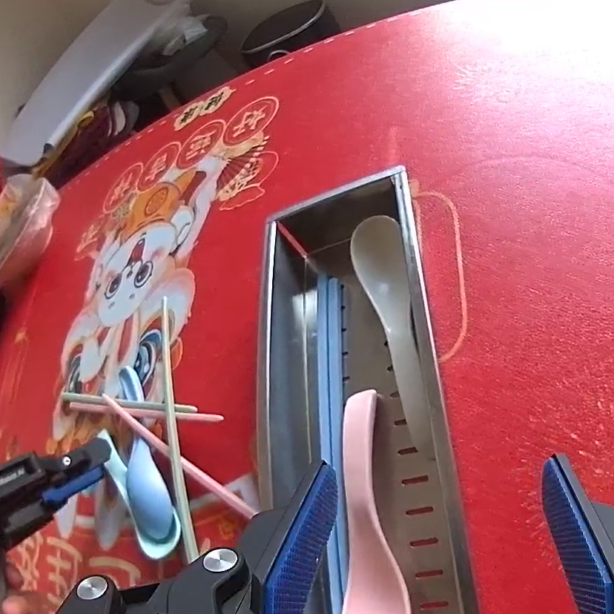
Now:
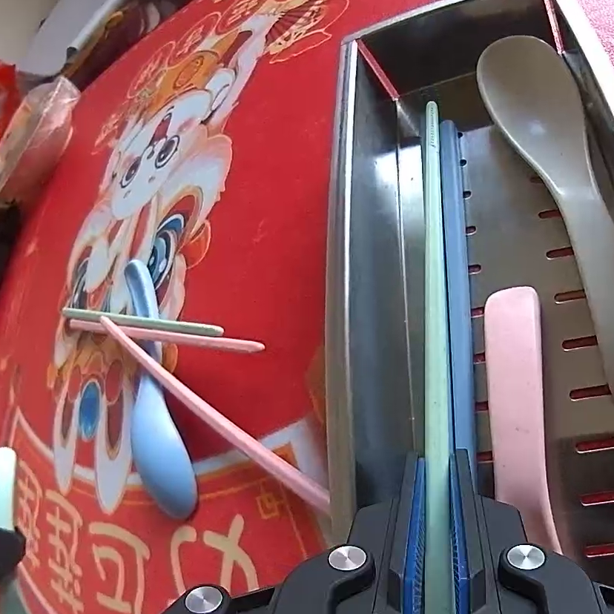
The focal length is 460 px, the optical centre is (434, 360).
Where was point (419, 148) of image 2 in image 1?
[316, 297]
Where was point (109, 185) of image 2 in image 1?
[94, 293]
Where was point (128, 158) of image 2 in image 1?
[110, 272]
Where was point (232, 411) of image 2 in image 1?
[201, 470]
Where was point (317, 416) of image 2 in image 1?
[255, 472]
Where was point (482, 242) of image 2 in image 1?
[352, 361]
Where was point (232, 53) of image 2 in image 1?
[191, 191]
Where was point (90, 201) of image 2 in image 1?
[77, 304]
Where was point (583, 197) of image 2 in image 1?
[401, 335]
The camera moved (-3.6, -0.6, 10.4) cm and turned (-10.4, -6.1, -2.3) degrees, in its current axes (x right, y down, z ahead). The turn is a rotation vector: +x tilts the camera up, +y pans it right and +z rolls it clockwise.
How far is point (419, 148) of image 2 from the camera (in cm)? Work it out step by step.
Match in image 1: (316, 297)
Lens distortion: too large to triangulate
Depth by eye ≈ 17.7 cm
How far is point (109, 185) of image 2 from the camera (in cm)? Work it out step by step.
Match in image 1: (94, 293)
Lens distortion: too large to triangulate
Depth by eye ≈ 30.5 cm
